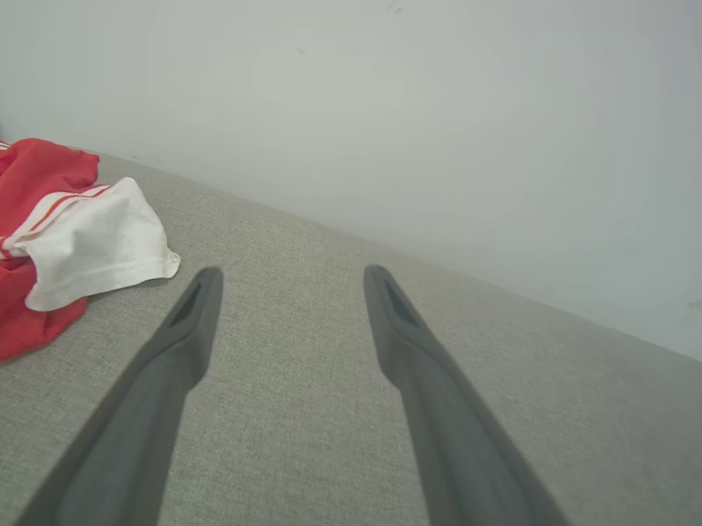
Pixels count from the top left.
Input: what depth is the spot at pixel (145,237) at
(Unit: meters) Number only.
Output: 0.265
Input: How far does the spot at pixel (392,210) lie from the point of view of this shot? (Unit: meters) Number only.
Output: 0.654
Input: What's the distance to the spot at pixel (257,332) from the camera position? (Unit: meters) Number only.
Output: 0.270
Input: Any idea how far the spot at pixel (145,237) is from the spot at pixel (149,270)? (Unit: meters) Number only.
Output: 0.027
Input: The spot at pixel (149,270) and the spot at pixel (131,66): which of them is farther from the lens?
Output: spot at pixel (131,66)
